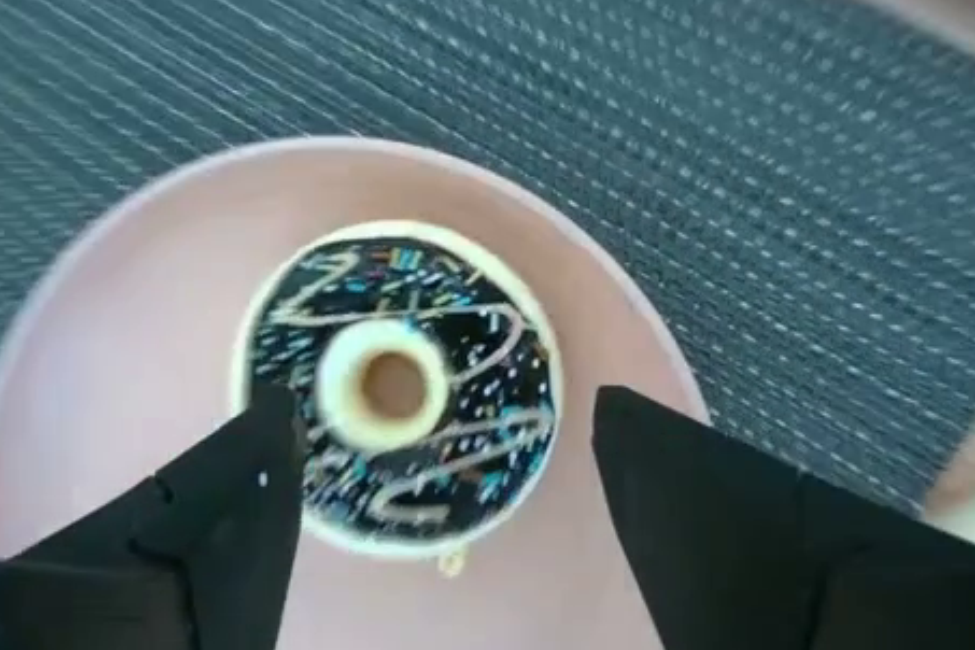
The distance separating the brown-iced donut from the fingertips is 55 mm.
